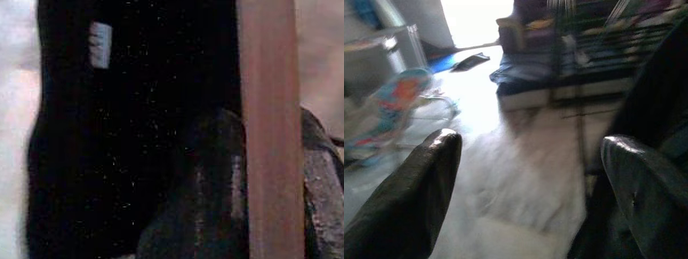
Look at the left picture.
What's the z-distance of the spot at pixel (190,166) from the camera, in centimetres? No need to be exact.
I'd say 7cm.

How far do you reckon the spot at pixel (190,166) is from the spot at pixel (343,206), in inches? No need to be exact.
Looks like 1in.

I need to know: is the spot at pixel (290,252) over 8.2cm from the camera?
no

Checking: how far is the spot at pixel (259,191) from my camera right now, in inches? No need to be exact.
Close to 2in.

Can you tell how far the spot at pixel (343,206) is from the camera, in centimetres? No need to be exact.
Maybe 6cm.

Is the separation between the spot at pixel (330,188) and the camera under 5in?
yes

